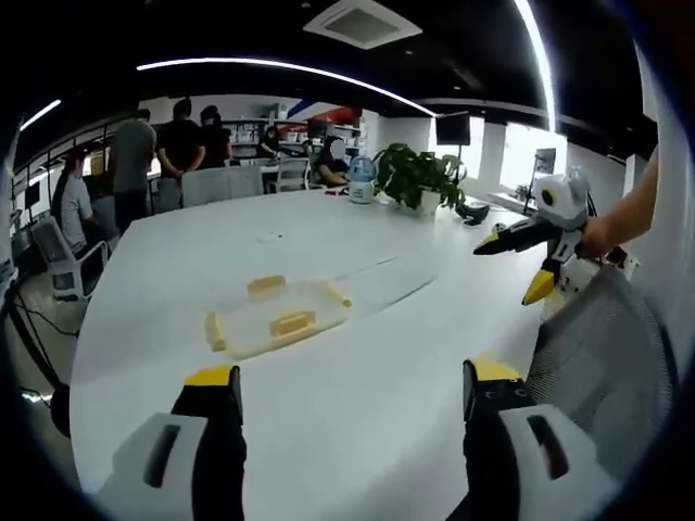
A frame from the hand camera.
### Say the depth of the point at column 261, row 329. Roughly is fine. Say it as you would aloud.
Eleven inches.

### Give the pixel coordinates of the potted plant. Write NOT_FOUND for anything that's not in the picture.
column 422, row 179

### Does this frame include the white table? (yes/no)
Yes.

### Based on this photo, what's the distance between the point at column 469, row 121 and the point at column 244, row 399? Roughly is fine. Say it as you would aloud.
Ninety-seven inches.

